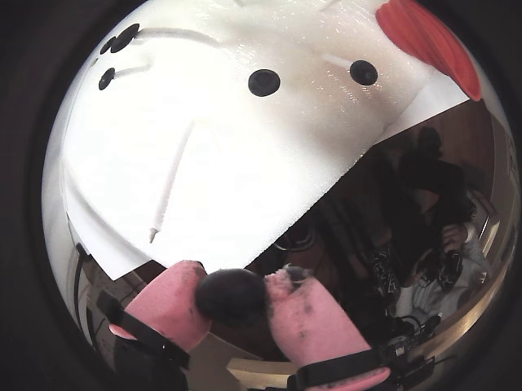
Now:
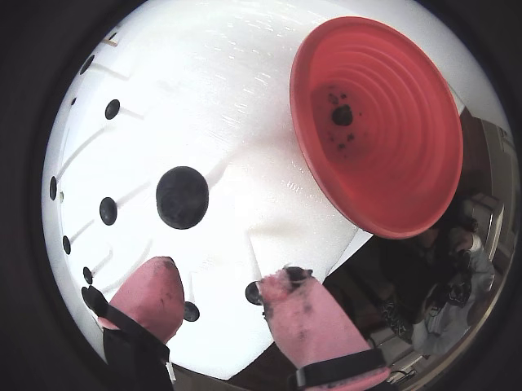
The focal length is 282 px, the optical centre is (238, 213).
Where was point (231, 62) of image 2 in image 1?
out of view
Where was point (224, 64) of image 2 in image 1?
out of view
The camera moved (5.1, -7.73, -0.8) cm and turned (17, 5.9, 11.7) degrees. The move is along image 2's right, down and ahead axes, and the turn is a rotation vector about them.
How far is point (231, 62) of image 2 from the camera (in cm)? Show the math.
In image 1: out of view, so can't triangulate
Depth by eye ≈ 14.2 cm
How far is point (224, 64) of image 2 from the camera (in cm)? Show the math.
In image 1: out of view, so can't triangulate
Depth by eye ≈ 14.2 cm
